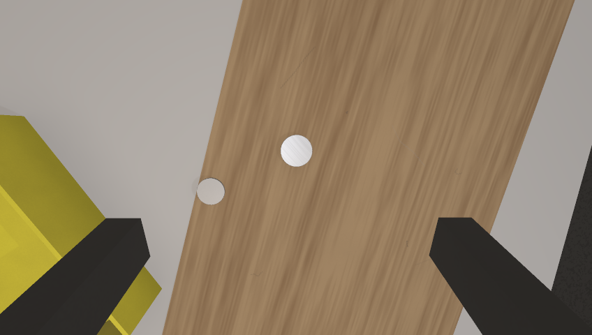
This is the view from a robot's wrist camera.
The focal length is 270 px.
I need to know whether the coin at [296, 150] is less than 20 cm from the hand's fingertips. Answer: Yep
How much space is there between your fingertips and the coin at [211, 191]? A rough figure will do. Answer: Approx. 12 cm
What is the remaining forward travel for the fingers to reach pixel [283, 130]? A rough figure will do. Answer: Approx. 12 cm
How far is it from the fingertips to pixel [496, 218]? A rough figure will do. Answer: Approx. 21 cm
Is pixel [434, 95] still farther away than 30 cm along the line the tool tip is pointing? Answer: Nope
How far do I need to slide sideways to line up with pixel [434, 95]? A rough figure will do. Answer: Right by 11 cm
